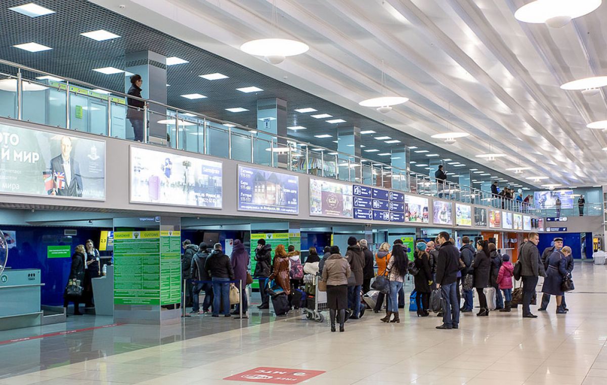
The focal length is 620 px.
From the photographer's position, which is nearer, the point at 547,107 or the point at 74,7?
the point at 74,7

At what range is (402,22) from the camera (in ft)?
41.6

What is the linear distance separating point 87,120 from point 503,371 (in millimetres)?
7079

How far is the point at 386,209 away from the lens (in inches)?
829

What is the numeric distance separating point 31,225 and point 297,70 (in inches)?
281

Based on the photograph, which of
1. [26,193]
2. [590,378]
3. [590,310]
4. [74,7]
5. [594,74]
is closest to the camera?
[590,378]

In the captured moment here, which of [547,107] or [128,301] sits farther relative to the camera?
[547,107]

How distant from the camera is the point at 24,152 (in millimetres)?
8633

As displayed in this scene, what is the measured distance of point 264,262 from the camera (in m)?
14.8

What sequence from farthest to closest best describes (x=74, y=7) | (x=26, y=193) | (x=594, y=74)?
1. (x=594, y=74)
2. (x=74, y=7)
3. (x=26, y=193)

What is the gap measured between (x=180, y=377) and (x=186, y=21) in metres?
7.21

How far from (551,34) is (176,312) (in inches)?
388

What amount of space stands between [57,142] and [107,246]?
25.4 feet

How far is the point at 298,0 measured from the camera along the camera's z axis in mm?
11719

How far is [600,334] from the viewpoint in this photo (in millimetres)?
9953

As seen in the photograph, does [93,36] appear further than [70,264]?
No

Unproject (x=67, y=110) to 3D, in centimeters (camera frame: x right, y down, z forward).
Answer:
(-361, -126, 953)

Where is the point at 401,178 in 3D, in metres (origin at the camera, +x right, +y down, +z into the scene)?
(3.63, -0.51, 23.02)

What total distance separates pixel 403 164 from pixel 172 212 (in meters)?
17.9

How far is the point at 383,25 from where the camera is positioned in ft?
42.5

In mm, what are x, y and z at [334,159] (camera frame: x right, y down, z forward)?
(901, -959, 18062)

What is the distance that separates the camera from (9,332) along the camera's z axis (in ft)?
37.1

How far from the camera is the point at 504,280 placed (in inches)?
547
